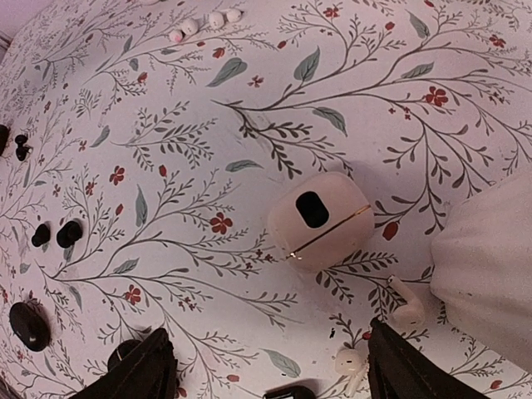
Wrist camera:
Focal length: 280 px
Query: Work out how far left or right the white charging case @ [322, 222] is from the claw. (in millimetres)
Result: To line the gripper up with the white charging case, it needs to move 26 mm right.
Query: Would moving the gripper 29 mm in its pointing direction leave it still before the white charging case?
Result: Yep
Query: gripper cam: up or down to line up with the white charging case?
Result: To point straight at the white charging case, the robot's hand shifts in its camera picture up.
